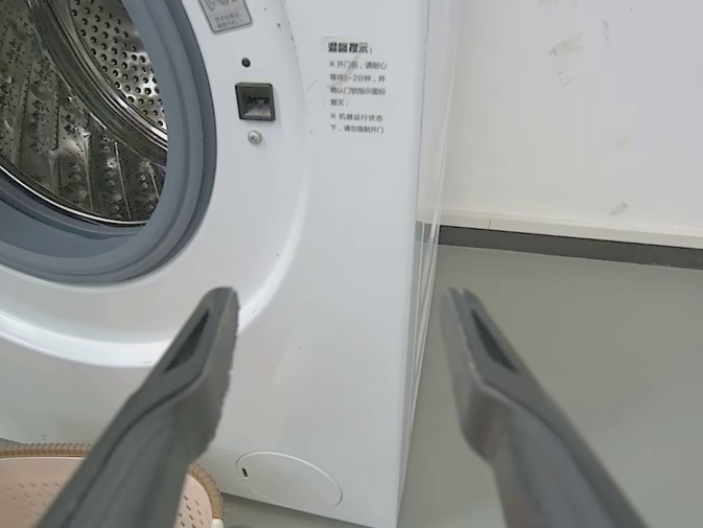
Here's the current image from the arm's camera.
Tell me whether pixel 588,163 is closer to the camera than pixel 208,56.
1. No
2. Yes
=> 1.
What's the z-distance of pixel 476,254 from the camera?
1. 183.0 centimetres
2. 100.4 centimetres
=> 2.
Say whether pixel 197,400 is located less than 20 centimetres from the camera that shot this.
1. Yes
2. No
=> 1.
Camera distance of pixel 537,320?
1. 44.9 centimetres
2. 158.7 centimetres
3. 84.4 centimetres
4. 23.9 centimetres
=> 3.
Which one is less deep in the scene, pixel 87,259 or pixel 635,77?
1. pixel 87,259
2. pixel 635,77
=> 1.
